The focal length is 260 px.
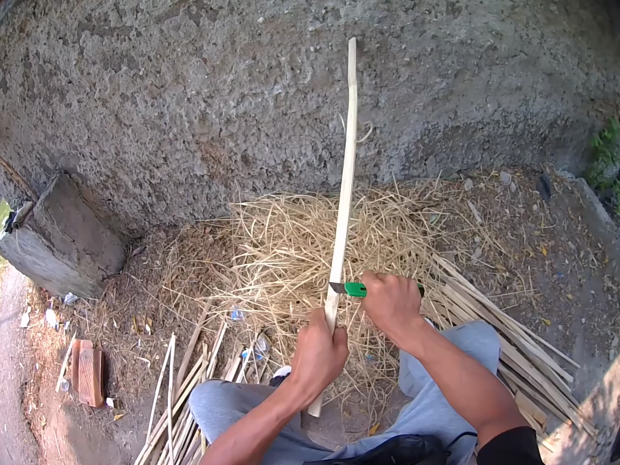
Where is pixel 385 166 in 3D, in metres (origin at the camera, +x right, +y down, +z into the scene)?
(0.319, -0.278, 1.029)

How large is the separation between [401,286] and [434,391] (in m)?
0.22

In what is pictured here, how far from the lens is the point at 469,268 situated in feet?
2.92

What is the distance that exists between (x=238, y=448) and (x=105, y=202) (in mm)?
1085

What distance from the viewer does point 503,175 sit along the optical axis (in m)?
1.06

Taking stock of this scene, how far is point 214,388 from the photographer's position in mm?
350

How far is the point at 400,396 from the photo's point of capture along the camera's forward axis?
681mm

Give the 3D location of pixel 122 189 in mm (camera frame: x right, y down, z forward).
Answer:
(-778, -184, 848)

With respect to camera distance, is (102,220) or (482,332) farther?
(102,220)

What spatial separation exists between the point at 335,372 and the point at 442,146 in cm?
101.9

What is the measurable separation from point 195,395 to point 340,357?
10.44 inches

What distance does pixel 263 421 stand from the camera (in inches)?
10.76

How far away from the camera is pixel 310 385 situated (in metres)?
0.29

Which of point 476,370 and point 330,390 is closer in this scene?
point 476,370

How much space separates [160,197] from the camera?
938 millimetres

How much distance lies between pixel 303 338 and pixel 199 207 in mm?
878

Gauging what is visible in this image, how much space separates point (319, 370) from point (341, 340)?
0.06m

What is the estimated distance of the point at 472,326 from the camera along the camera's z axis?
37.9 cm

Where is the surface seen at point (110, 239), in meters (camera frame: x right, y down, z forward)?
(-0.954, 0.028, 0.956)

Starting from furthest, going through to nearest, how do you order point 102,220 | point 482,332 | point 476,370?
1. point 102,220
2. point 482,332
3. point 476,370

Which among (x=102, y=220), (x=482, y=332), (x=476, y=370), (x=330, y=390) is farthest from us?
(x=102, y=220)

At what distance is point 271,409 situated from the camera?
11.10 inches

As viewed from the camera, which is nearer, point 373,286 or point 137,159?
point 373,286
